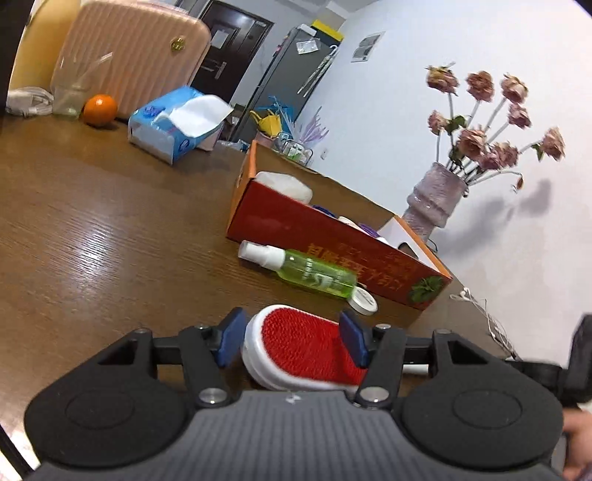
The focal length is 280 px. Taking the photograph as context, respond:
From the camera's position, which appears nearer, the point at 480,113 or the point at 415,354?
the point at 415,354

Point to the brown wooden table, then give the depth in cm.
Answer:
(93, 222), 19.4 cm

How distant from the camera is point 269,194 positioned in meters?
0.27

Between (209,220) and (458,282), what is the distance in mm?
719

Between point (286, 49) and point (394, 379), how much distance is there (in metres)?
3.19

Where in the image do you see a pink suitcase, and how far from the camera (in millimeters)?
(130, 56), 344 millimeters

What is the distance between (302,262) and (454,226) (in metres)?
0.78

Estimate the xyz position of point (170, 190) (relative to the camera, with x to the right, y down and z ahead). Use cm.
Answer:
(-15.3, -6.9, 31.1)

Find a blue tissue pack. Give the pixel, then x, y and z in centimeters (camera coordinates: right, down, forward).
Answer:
(171, 128), at (-17.2, -16.4, 33.2)

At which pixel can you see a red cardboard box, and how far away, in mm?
[333,244], 306 mm

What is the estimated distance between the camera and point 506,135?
683 millimetres

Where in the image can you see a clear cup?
[70,98]

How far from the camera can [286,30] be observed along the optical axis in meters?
3.54

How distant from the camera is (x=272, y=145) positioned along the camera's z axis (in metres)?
2.32

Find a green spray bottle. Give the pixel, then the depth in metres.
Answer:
(315, 274), 0.274 metres

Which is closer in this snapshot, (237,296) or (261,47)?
(237,296)

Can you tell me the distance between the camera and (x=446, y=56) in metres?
1.03

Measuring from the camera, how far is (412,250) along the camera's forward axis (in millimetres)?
472

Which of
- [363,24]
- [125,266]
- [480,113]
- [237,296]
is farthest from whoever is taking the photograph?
[363,24]

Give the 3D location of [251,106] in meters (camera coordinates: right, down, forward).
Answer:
(-0.480, -1.535, 2.730)

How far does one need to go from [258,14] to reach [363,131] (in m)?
3.65

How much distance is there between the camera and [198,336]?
94mm

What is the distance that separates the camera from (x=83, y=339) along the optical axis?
0.12m
